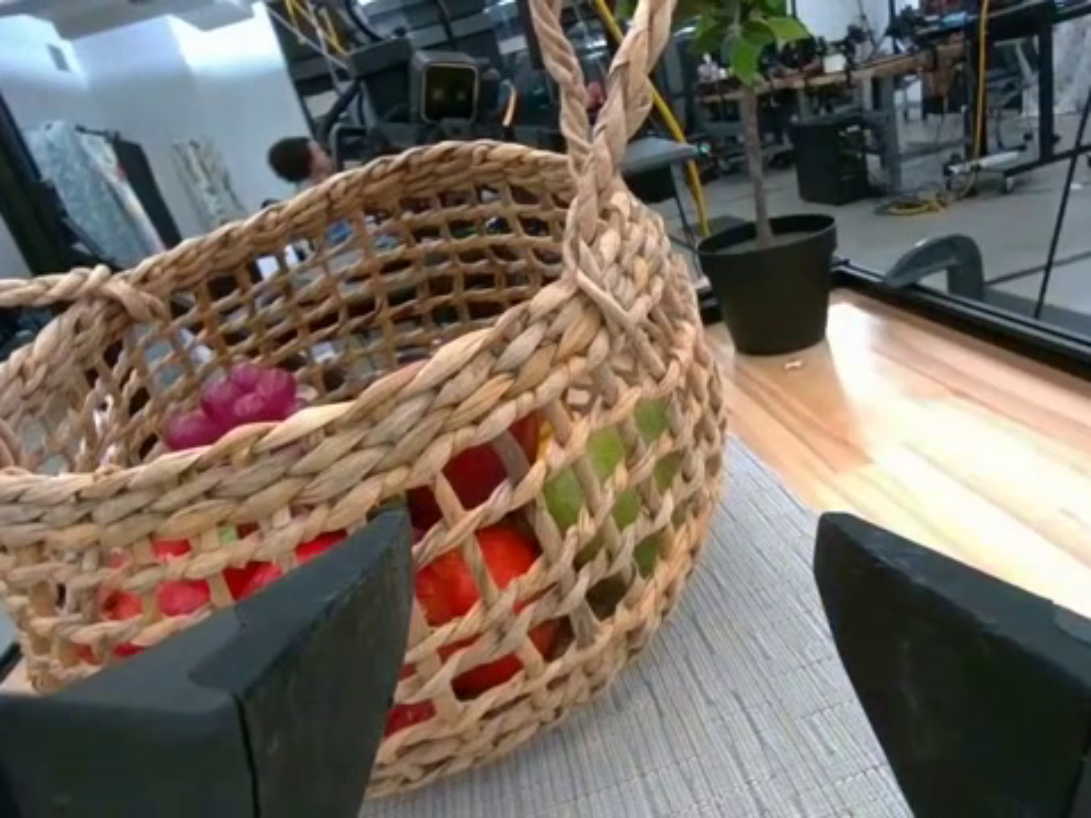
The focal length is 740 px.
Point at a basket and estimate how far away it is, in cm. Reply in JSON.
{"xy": [457, 353], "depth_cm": 20.6}
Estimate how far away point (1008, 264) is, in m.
3.136
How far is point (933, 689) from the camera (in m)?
0.080
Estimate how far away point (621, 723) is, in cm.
30.4
